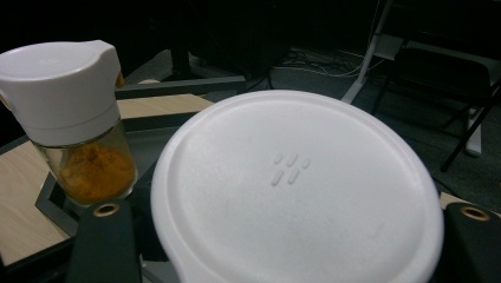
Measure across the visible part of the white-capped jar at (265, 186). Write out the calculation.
Real size ≈ 7.7 cm
Opposite edges: (151, 186), (434, 186)
Apparent size = 434 - 151 = 283 px
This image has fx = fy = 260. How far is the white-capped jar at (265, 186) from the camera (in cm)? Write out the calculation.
Distance = focal length · real size / apparent size = 260 · 7.7 / 283 = 7.1 cm
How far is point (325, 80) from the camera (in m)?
2.318
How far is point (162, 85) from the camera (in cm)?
27.3
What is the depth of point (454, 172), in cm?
147.7
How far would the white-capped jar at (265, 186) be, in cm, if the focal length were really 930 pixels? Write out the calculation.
Distance = focal length · real size / apparent size = 930 · 7.7 / 283 = 25.3 cm
